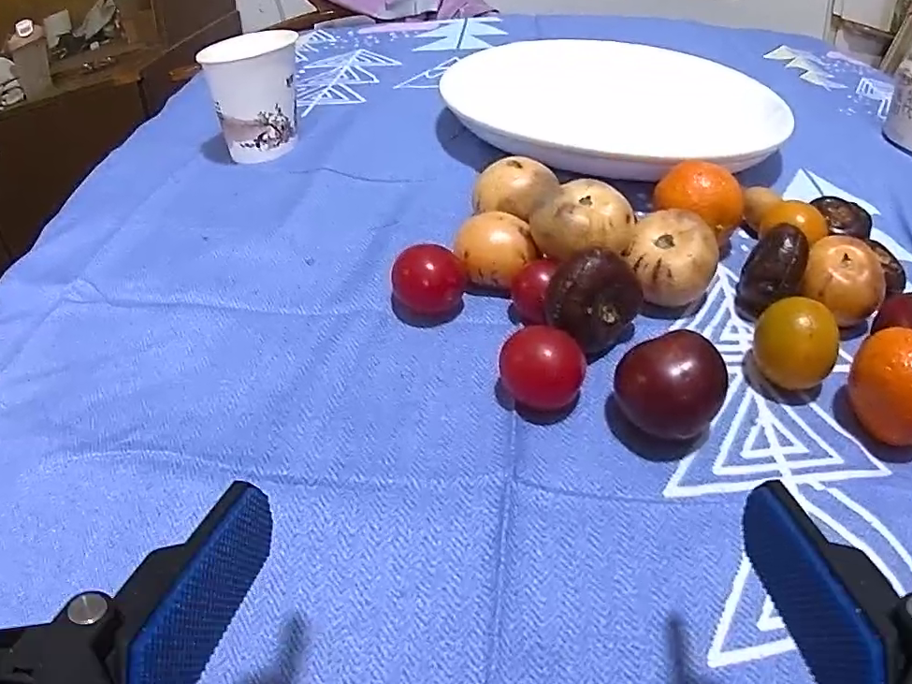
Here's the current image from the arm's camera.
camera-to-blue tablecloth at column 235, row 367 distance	222 millimeters
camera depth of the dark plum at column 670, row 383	183 millimeters
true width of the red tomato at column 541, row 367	31 millimeters
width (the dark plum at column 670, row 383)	38 millimeters
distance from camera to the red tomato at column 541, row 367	199 millimeters
